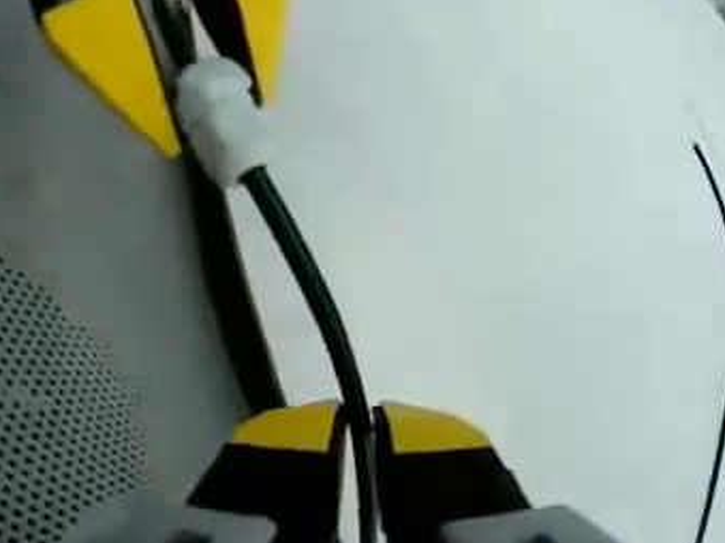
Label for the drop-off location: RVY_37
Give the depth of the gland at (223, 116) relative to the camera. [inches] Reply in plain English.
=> 3.7 inches from the camera.
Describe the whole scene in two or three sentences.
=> A black cable runs from a white plastic fitting at the upper left down between two black-and-yellow gripper fingers at the bottom. More yellow and black parts sit beside the fitting, and the background is mostly a plain white surface. A grey panel with small dark holes is at the lower left, and a thin black line curves along the right edge.
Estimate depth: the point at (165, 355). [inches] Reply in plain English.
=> Depth: 8.4 inches.
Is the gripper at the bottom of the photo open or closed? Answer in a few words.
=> Closed, around the cable
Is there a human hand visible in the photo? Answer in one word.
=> No
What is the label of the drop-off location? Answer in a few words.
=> RVY_37
